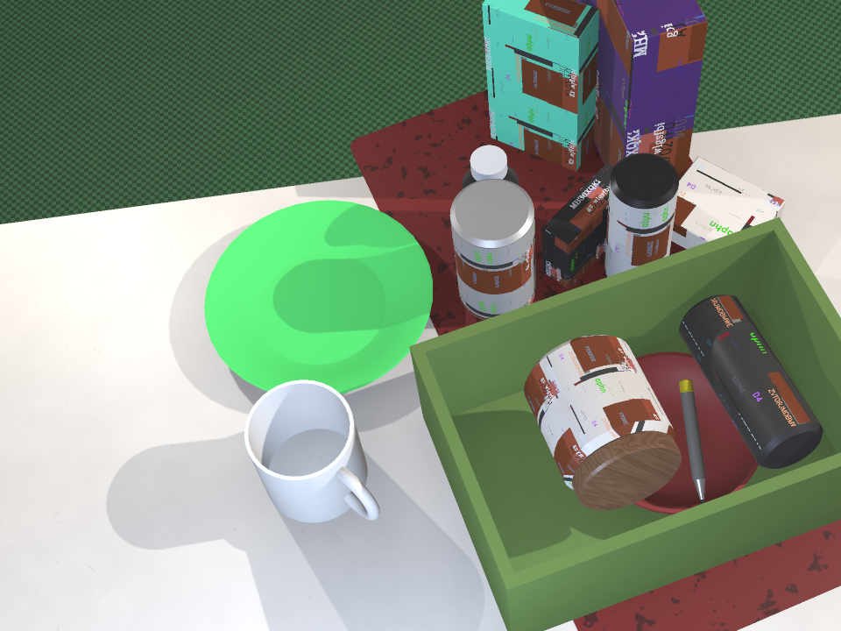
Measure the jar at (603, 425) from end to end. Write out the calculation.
True size ≈ 12.8 cm
Edge pixels: (563, 344), (641, 500)
Apparent size = √((641 − 563)² + (500 − 344)²) = 174 px
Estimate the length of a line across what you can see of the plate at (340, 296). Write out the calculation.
True size ≈ 19.6 cm
Edge pixels: (206, 291), (432, 301)
Apparent size = √((432 − 206)² + (301 − 291)²) = 226 px
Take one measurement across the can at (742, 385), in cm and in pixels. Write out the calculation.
True size ≈ 5.1 cm
Edge pixels: (720, 400), (779, 362)
Apparent size = √((779 − 720)² + (400 − 362)²) = 70 px
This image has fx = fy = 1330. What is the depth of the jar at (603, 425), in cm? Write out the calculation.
Depth = focal length × true size / apparent size = 1330 × 12.8 / 174 = 97.8 cm
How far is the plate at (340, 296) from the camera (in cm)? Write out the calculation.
Depth = focal length × true size / apparent size = 1330 × 19.6 / 226 = 115.3 cm
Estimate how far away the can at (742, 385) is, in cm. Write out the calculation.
Depth = focal length × true size / apparent size = 1330 × 5.1 / 70 = 96.9 cm
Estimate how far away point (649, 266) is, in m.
1.005
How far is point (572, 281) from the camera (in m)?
1.136
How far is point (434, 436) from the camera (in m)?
1.042
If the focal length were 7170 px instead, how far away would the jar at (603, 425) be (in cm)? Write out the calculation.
Depth = focal length × true size / apparent size = 7170 × 12.8 / 174 = 527.4 cm
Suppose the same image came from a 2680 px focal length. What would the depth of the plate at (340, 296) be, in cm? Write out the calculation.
Depth = focal length × true size / apparent size = 2680 × 19.6 / 226 = 232.4 cm
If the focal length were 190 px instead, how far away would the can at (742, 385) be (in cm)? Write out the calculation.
Depth = focal length × true size / apparent size = 190 × 5.1 / 70 = 13.8 cm
